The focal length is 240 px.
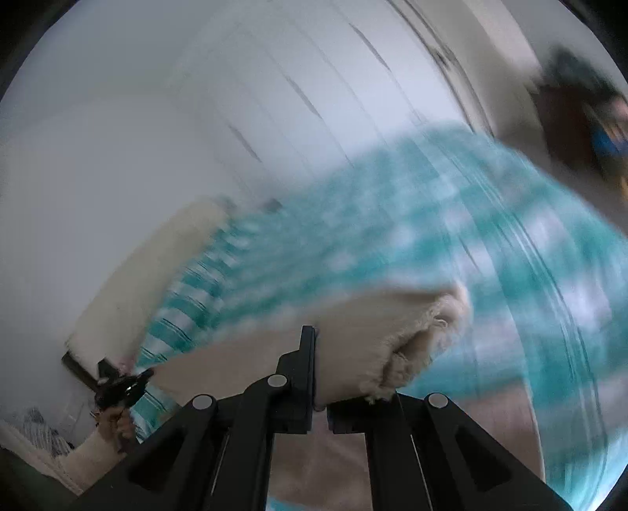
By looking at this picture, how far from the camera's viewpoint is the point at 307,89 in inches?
67.39

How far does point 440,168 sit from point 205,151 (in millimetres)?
2351

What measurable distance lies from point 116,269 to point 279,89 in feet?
6.52

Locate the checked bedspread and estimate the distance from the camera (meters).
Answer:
[471,220], 0.452 meters

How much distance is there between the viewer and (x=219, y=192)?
7.176 ft

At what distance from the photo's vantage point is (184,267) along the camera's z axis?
119.2 cm

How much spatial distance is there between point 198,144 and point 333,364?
8.944ft

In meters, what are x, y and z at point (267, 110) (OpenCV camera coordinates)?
(-0.472, -1.520, 1.898)

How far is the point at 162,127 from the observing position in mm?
1725

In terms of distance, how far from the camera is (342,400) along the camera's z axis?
0.08m

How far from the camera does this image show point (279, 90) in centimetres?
175.2

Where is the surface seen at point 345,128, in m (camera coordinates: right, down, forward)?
(0.256, -1.271, 1.889)

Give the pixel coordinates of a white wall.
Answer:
(98,98)

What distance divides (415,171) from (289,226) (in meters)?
0.69

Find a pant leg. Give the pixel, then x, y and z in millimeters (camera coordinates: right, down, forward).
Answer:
(408,334), at (32, 23, 79)

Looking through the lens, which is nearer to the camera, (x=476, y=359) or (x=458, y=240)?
(x=476, y=359)

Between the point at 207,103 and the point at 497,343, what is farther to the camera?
the point at 207,103

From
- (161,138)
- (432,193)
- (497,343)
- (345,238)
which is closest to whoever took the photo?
(497,343)

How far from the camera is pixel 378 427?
6.0 cm

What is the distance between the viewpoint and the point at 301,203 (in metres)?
1.50
